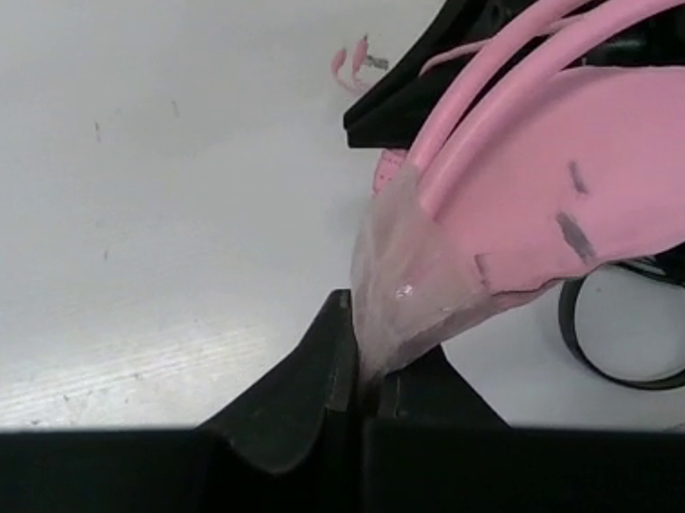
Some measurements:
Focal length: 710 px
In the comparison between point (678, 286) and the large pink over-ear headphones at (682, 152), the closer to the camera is the large pink over-ear headphones at (682, 152).
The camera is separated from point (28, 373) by 552 mm.
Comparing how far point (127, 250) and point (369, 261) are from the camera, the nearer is point (369, 261).
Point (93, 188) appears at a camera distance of 584 mm.
